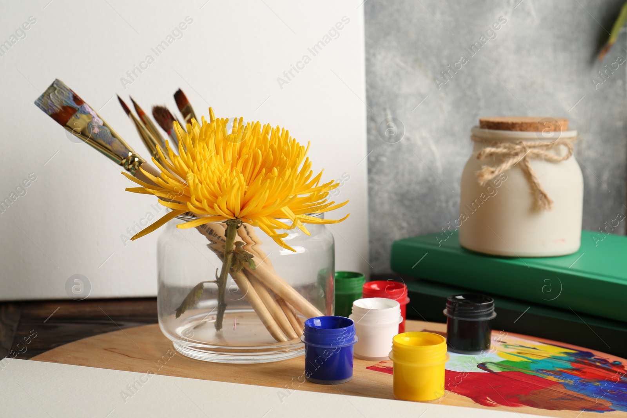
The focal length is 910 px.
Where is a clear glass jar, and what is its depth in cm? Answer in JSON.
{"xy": [240, 313], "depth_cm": 57.4}
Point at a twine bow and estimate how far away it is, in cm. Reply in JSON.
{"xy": [522, 156], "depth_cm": 66.5}
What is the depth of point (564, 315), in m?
0.635
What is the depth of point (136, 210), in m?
0.721
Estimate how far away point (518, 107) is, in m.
0.859
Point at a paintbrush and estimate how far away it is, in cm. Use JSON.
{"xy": [90, 128], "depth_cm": 54.4}
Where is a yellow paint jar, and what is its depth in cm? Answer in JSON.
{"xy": [419, 365], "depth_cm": 51.4}
